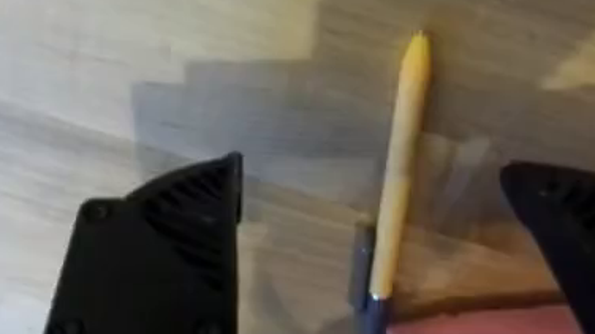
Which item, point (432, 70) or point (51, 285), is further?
point (51, 285)

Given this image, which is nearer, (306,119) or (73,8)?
(73,8)

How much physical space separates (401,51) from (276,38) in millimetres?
47

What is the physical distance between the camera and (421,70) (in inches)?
8.57

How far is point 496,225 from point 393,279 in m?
0.049

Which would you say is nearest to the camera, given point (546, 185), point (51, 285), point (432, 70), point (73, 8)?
point (546, 185)

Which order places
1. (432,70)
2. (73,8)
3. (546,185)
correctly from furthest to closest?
1. (432,70)
2. (73,8)
3. (546,185)

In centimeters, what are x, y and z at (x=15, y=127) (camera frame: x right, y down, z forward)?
(-11.3, -1.6, 22.0)

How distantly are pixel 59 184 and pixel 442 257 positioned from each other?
0.166m

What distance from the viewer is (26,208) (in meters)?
0.235

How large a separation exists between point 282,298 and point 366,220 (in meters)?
0.053

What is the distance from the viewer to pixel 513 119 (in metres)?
0.235

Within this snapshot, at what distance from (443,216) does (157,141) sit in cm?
12.4

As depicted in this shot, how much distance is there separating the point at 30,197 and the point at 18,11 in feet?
0.253

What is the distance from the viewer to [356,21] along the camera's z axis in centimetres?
21.4

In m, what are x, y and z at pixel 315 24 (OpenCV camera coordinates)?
(0.007, -0.053, 0.213)

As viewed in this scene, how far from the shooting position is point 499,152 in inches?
9.46

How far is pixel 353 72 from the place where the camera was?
8.73 inches

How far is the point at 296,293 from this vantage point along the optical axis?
0.263 metres

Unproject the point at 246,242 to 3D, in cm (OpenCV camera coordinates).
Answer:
(-2.3, 3.3, 25.0)

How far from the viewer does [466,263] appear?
0.262 metres

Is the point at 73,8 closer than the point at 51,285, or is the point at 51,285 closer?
the point at 73,8

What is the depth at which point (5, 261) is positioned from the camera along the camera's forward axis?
246 millimetres
